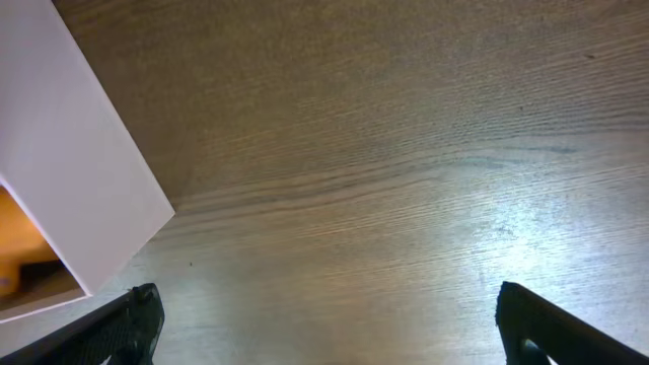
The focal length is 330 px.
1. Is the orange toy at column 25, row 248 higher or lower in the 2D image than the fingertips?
higher
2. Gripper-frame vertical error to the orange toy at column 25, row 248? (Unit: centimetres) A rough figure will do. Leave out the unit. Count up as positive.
-7
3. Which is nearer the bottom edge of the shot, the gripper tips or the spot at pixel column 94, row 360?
the spot at pixel column 94, row 360
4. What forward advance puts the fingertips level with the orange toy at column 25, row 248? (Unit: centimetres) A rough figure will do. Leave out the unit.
12
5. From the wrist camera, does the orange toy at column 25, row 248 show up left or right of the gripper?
left
